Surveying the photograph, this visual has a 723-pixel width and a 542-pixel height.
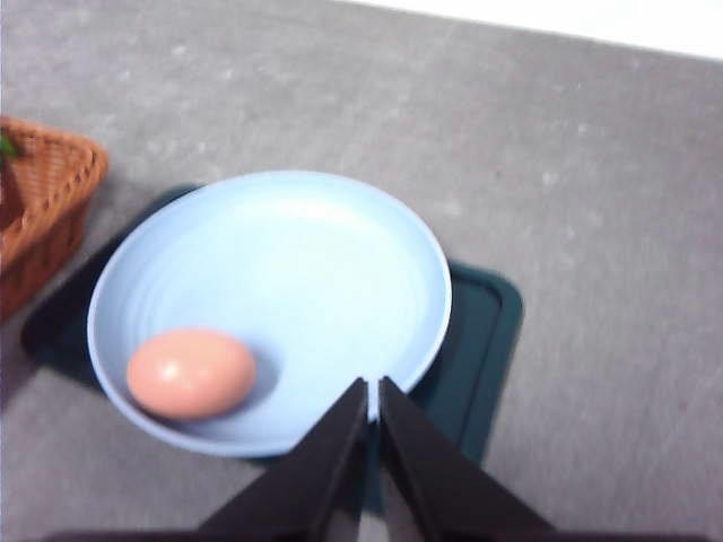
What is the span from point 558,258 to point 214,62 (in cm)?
40.4

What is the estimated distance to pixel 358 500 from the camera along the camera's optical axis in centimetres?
9.4

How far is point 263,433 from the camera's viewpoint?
254 mm

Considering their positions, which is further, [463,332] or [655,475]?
[463,332]

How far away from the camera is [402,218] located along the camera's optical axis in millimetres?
328

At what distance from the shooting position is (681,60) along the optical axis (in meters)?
0.542

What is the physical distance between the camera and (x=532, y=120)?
18.22 inches

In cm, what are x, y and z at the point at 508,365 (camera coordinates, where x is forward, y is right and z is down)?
(29.1, 7.8, 5.4)

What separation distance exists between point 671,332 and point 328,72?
39.0 cm

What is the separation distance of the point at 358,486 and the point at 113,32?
25.55 inches

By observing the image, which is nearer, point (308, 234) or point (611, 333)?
point (611, 333)

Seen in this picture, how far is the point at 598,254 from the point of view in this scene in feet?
1.148

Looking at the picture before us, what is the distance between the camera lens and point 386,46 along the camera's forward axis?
0.562 meters

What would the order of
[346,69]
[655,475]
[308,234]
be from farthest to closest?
1. [346,69]
2. [308,234]
3. [655,475]

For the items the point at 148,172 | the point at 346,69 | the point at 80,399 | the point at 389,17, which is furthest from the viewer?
the point at 389,17

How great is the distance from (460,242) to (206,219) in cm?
17.2

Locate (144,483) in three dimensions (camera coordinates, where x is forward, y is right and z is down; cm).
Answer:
(24.4, -10.8, 10.2)

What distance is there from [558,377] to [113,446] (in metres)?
0.236

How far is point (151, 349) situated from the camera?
24.4cm

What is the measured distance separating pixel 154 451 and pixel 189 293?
9.4 cm

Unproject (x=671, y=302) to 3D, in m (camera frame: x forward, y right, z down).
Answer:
(0.322, 0.188, 0.020)

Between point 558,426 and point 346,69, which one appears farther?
point 346,69

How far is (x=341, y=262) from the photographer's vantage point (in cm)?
32.9
